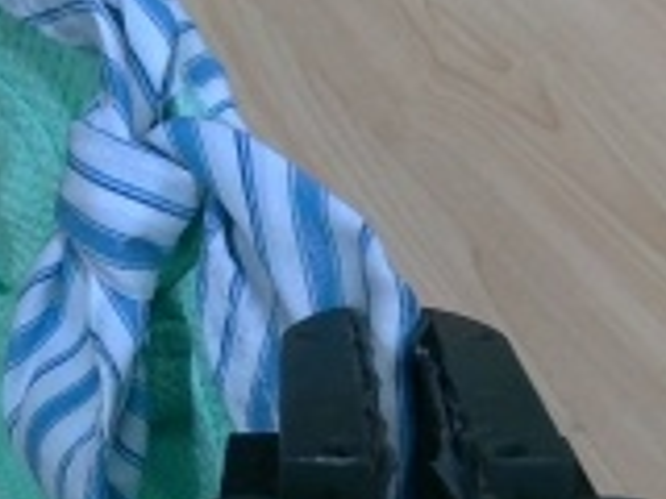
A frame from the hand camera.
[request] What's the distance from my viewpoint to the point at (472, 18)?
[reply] The depth is 299 mm.
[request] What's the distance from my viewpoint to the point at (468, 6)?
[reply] The depth is 301 mm.
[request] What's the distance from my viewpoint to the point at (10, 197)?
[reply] The depth is 128 mm.
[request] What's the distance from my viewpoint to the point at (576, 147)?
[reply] The depth is 280 mm.
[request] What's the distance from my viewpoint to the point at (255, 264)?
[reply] The depth is 95 mm.
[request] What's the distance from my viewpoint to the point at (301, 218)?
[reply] The depth is 92 mm.
